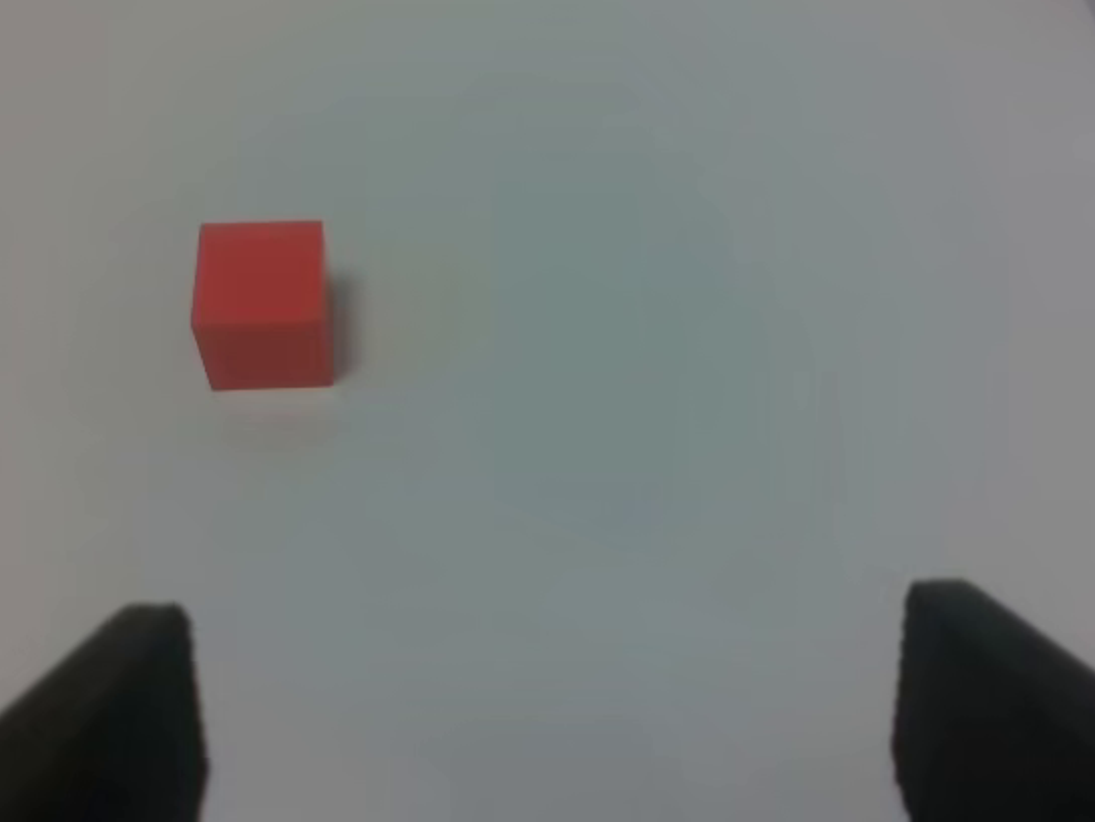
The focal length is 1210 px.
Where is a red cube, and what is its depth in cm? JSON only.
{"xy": [260, 310], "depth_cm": 38.0}
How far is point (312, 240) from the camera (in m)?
0.398
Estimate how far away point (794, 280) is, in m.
0.434
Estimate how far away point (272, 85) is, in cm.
49.4
